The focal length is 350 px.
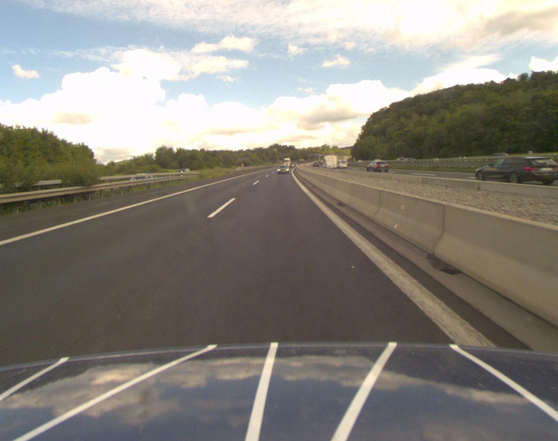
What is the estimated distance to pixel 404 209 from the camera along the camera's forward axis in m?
7.34

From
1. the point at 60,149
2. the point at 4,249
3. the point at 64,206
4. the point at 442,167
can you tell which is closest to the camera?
the point at 4,249

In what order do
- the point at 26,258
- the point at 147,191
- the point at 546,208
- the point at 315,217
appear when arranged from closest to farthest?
the point at 546,208, the point at 26,258, the point at 315,217, the point at 147,191

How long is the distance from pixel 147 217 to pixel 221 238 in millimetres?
4758

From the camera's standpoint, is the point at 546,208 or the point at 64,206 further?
the point at 64,206

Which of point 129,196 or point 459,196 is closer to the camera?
point 459,196

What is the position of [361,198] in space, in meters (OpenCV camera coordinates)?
(2.60, -0.73, 11.13)

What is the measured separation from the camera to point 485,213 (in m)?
6.57

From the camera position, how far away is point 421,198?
939cm

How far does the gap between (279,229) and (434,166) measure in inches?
1708

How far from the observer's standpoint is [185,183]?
32.5m

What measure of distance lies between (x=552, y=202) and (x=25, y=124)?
241 feet

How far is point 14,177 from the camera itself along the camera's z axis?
13.6 meters

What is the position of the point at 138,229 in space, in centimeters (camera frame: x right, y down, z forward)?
(-383, 22, 957)

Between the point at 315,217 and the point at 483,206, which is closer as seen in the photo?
the point at 483,206

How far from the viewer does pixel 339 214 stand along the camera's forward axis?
1150 cm

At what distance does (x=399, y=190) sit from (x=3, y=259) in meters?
10.7

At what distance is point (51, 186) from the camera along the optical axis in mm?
15839

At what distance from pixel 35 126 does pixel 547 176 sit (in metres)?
79.0

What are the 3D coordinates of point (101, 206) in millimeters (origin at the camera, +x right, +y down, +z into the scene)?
(-7987, -699, 15642)

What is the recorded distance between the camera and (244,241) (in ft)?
25.7

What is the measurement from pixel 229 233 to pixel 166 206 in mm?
7212

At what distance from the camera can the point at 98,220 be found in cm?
1136
